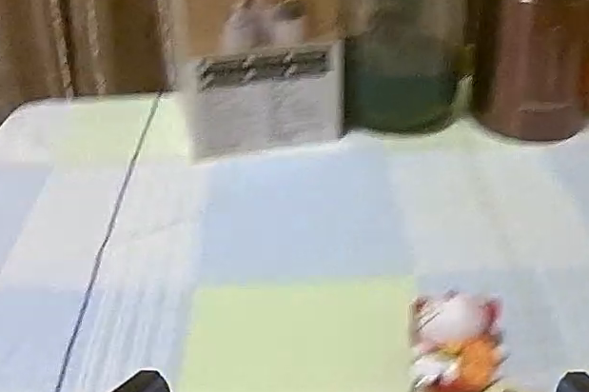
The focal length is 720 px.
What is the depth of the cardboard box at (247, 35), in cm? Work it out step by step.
Actual span ≈ 13.8 cm
Opposite edges: (170, 36), (340, 35)
Span in pixels = √((340 − 170)² + (36 − 35)²) = 170 px
Distance from the camera = focal length × actual span / span in pixels = 720 × 13.8 / 170 = 58.4 cm
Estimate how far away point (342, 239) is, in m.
0.507
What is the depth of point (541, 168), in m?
0.599
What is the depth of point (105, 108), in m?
0.674
